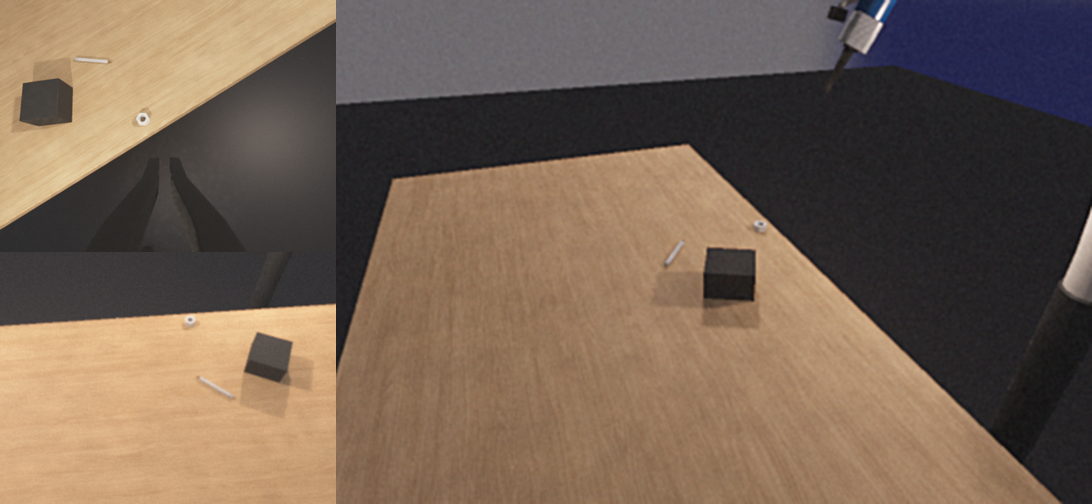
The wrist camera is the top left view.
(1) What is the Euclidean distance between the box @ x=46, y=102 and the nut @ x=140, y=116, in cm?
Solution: 20.6 centimeters.
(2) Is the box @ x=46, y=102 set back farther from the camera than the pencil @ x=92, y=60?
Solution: No.
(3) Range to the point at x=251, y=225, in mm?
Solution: 1042 millimeters.
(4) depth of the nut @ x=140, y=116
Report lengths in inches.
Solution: 16.7 inches.
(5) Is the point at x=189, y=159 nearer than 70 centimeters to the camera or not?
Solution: No.
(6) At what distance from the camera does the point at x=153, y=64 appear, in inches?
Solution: 18.1 inches.
